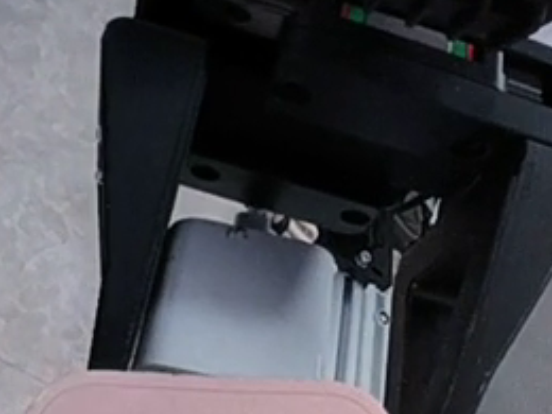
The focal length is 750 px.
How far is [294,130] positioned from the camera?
0.536 ft

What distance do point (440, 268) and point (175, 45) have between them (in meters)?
0.08

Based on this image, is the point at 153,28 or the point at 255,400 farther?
the point at 153,28

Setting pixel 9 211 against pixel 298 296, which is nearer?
pixel 298 296

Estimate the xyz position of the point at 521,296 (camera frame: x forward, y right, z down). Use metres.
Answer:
(0.140, 0.047, 0.018)

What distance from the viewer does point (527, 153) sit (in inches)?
5.63

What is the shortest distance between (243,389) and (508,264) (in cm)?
7.4

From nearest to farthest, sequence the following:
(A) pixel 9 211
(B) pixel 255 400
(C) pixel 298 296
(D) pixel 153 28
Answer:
(B) pixel 255 400
(D) pixel 153 28
(C) pixel 298 296
(A) pixel 9 211

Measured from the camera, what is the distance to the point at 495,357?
0.14 m

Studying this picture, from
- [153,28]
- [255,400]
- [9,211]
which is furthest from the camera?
[9,211]

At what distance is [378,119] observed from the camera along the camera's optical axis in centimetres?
15.0

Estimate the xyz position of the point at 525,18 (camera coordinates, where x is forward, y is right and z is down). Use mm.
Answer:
(104, 37, -27)

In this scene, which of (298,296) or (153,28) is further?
(298,296)

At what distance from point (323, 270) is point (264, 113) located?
0.04 metres

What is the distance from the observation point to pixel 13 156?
40.9 centimetres

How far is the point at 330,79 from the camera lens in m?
0.14

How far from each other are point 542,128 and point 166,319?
8.4 cm

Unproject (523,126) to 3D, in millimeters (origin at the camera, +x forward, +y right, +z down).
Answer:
(145, 50, -15)

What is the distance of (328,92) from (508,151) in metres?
0.04

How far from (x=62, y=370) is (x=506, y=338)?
27.4 cm

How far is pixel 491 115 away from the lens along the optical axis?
0.14 meters

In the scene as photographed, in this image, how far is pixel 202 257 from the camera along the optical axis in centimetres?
15.9

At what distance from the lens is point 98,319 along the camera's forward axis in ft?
0.43
